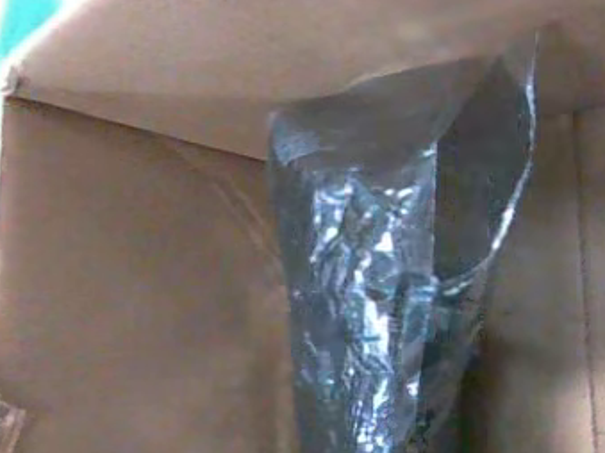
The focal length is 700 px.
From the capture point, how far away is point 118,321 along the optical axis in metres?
0.248

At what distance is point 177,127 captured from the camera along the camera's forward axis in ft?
0.878

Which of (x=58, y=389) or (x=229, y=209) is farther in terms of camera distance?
(x=229, y=209)

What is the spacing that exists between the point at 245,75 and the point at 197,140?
0.203 feet

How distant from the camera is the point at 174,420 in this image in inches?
10.17

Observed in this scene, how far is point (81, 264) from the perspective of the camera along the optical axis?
0.793 ft

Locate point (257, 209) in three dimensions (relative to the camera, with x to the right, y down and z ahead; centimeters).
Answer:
(-1.9, -0.7, 30.0)

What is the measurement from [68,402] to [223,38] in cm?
12.7

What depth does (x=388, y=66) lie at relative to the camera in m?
0.216

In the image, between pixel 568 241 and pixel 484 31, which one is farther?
pixel 568 241

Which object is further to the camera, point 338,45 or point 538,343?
point 538,343

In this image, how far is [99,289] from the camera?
0.245 meters

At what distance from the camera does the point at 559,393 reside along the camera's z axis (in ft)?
0.776

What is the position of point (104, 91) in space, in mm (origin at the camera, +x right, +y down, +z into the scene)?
(-65, -44, 237)

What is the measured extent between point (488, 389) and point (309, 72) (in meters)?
0.133

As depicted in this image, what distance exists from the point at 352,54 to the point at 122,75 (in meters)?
0.074

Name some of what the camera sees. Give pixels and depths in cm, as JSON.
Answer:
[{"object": "box walls", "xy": [149, 364], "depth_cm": 25.4}]

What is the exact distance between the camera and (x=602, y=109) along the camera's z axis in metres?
0.240
